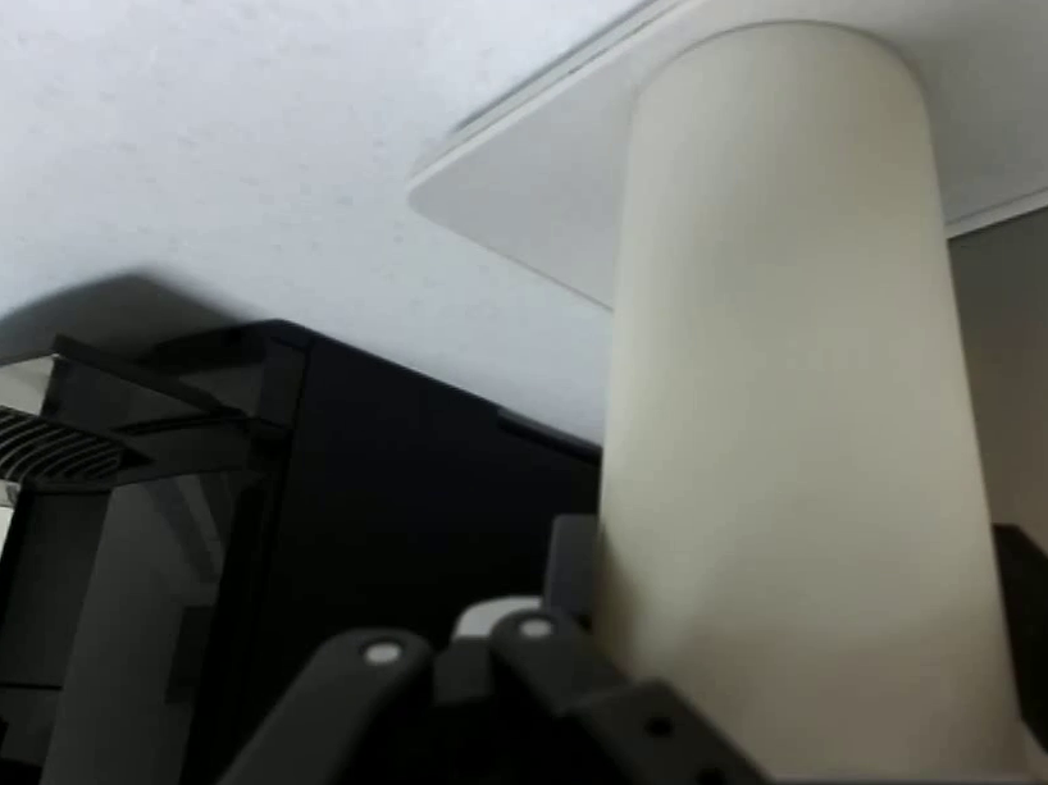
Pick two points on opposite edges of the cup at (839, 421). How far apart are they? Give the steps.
Physical size ≈ 6.3 cm
Edge pixels: (602, 474), (968, 393)
Size in the image = √((968 − 602)² + (474 − 393)²) = 375 px
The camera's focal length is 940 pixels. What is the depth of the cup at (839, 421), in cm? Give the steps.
Depth = focal length × physical size / size in the image = 940 × 6.3 / 375 = 15.8 cm
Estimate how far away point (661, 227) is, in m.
0.17
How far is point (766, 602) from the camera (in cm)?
13.3
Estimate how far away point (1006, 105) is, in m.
0.19
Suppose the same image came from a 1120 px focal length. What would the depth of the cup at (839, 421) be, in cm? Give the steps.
Depth = focal length × physical size / size in the image = 1120 × 6.3 / 375 = 18.8 cm
